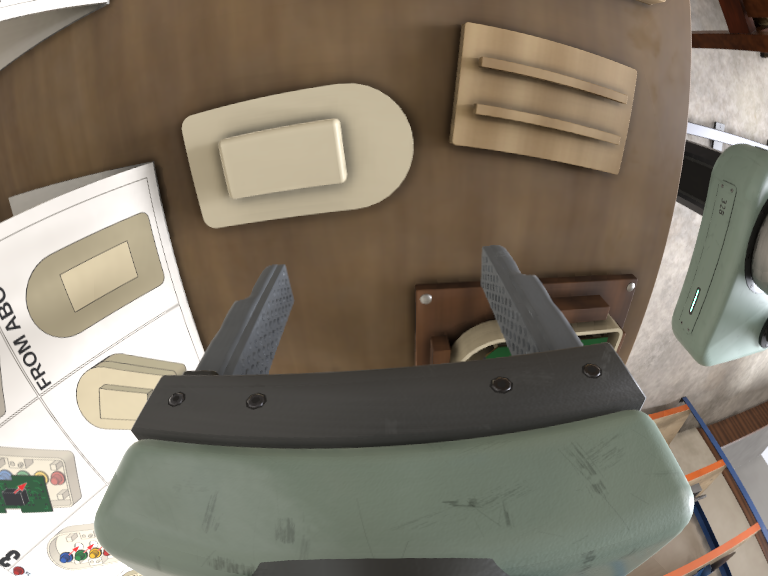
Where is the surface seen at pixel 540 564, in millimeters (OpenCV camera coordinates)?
(22, 39, 38)

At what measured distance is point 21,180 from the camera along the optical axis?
20.5cm

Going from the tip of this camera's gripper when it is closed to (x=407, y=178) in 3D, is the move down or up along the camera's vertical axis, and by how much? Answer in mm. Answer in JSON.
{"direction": "up", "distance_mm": 62}

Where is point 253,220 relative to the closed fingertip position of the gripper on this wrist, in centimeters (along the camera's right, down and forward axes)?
(-8.1, -3.6, 5.3)

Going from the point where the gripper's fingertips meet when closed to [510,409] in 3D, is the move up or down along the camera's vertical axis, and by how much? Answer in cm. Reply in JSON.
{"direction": "down", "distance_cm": 2.9}

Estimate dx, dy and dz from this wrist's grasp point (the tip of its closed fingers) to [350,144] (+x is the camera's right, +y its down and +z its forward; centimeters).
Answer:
(-1.9, -7.4, 3.2)

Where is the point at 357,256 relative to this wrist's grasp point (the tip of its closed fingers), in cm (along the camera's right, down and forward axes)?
(-1.8, -1.5, 8.7)

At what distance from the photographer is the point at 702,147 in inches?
20.62

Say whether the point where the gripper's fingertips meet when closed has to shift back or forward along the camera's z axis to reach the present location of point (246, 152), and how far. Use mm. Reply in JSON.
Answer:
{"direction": "forward", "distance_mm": 20}

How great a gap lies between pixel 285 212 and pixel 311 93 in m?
0.073

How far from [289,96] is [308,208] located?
2.66 inches

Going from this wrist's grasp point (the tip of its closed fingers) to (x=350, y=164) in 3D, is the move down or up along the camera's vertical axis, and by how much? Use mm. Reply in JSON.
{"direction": "up", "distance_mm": 64}

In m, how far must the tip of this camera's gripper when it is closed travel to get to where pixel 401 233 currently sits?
0.085

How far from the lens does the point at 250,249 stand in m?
0.246

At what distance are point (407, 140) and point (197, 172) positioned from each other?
0.128 meters

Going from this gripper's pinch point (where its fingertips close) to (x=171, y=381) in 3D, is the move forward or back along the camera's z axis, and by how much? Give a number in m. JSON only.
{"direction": "back", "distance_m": 0.086}

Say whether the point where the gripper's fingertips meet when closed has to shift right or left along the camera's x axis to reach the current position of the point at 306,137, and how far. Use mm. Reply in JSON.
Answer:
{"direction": "left", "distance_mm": 41}

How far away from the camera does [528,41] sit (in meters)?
0.169

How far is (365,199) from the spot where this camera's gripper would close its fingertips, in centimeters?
6.7

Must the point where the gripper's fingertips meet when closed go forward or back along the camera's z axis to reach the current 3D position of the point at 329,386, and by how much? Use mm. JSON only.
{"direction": "back", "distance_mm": 90}
